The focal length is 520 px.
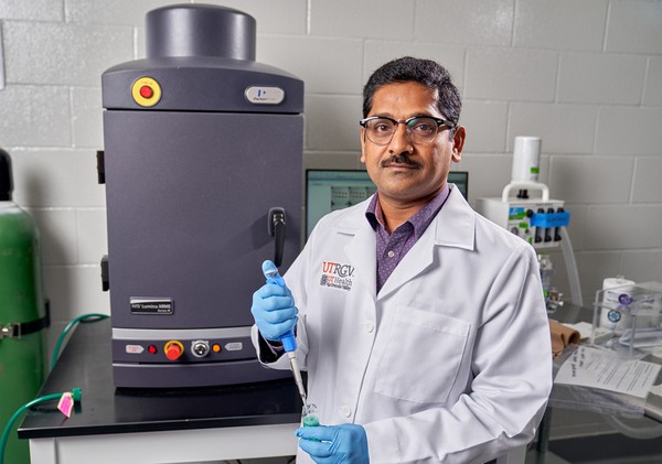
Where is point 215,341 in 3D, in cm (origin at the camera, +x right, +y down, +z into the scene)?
(-26, 25, 120)

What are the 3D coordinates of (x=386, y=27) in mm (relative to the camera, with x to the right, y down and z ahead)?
(190, -699, 1787)

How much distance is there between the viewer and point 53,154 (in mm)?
1644

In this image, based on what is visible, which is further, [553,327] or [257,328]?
[553,327]

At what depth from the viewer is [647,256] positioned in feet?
7.24

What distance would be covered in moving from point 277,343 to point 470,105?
4.16 ft

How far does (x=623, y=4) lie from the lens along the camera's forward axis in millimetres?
2004

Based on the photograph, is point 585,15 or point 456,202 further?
point 585,15

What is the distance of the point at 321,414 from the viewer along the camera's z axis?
1081mm

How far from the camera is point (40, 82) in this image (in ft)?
5.28

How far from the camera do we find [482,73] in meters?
1.91

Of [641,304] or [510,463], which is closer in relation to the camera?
[510,463]

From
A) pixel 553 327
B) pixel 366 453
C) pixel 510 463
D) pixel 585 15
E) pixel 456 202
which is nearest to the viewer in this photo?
pixel 366 453

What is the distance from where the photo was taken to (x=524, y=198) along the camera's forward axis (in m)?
1.83

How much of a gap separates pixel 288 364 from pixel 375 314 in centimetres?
29

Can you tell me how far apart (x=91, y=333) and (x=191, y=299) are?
1.98 ft

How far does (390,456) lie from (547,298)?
1.12 metres

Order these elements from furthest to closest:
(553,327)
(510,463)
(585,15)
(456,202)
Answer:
(585,15)
(553,327)
(510,463)
(456,202)

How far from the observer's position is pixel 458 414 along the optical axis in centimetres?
90

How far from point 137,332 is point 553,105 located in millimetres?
1683

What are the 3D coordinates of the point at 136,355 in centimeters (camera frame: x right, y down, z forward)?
(-44, 28, 118)

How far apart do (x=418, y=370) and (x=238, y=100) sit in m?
0.67

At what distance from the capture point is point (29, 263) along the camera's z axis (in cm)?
149
